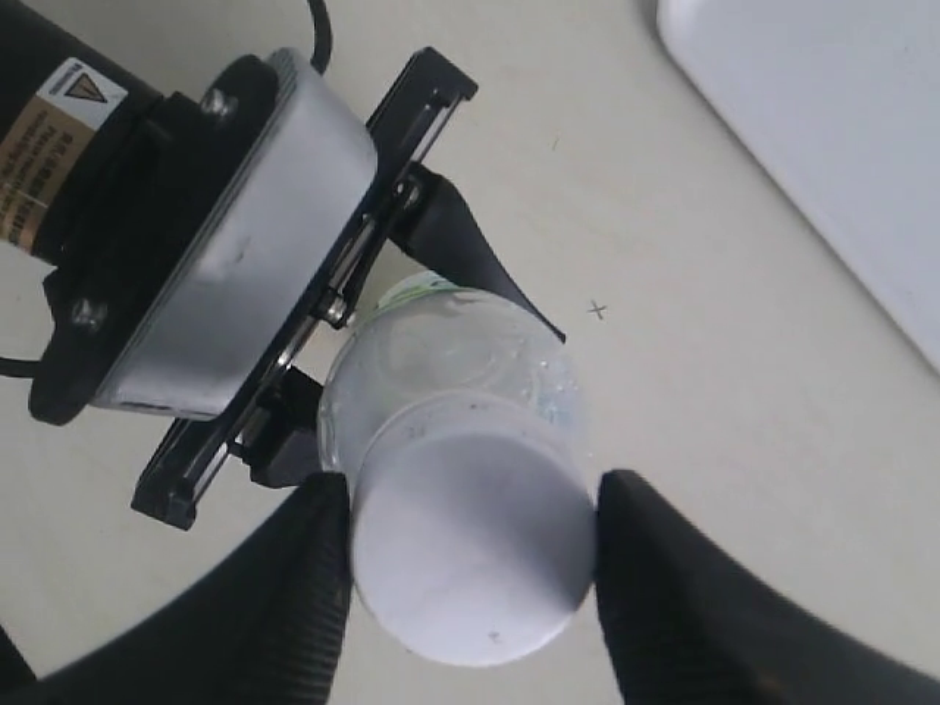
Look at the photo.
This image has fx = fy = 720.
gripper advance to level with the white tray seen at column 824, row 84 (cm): 27
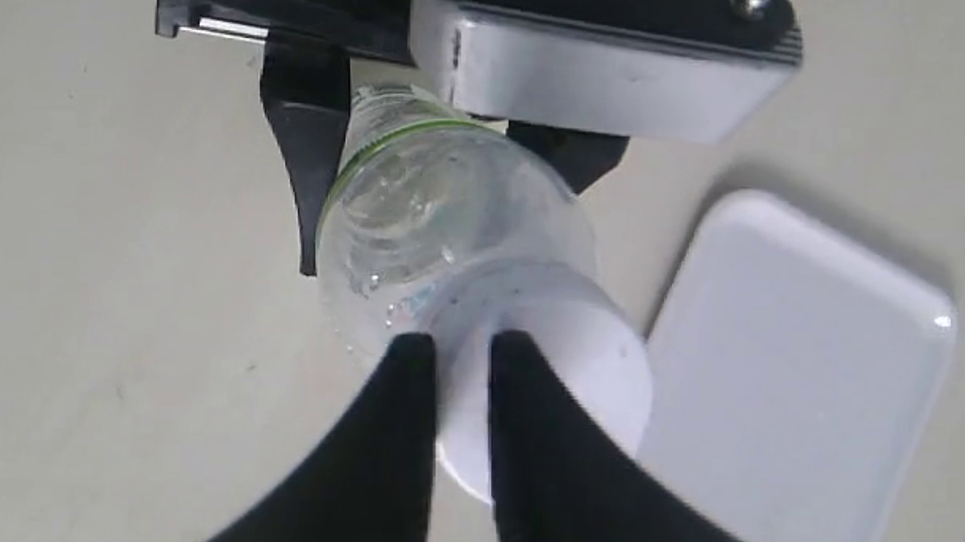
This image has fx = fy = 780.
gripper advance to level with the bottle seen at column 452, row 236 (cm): 4
